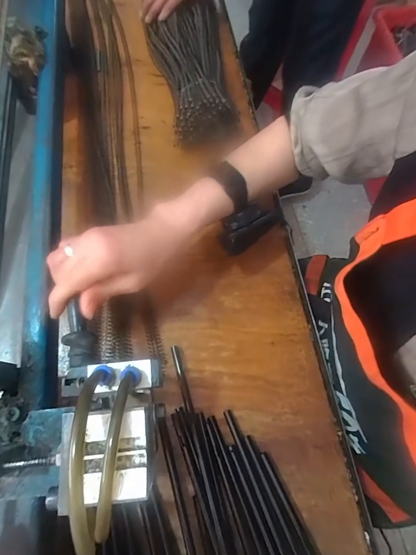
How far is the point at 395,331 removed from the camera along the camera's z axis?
0.22 m

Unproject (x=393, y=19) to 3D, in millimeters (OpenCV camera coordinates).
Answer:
(607, -856, 1059)

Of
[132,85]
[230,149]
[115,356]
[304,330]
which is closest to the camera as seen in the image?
[115,356]

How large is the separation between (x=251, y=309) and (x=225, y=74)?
15.54 inches

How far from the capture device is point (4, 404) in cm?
25.4

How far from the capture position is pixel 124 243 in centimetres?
26.9

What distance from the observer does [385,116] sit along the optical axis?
0.806 ft

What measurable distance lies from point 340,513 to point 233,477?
11.5 centimetres

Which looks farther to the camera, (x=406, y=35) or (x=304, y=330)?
(x=406, y=35)

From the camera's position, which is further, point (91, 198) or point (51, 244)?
point (91, 198)

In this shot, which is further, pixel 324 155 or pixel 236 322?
pixel 236 322

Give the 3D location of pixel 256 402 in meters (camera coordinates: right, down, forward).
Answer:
(0.053, 0.143, 0.361)

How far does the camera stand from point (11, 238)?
384mm

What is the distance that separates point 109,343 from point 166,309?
7.9cm

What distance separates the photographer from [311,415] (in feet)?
1.19

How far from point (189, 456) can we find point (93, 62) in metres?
0.60

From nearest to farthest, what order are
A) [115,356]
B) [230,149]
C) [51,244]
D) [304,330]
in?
[51,244], [115,356], [304,330], [230,149]

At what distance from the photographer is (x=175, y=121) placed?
43.1 centimetres

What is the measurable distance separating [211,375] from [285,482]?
5.11 inches

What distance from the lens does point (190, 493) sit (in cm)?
32.4

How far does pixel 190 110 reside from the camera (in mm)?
414

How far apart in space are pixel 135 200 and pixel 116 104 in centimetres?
17.8

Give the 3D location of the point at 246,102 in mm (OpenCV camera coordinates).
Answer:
(61, -291, 512)
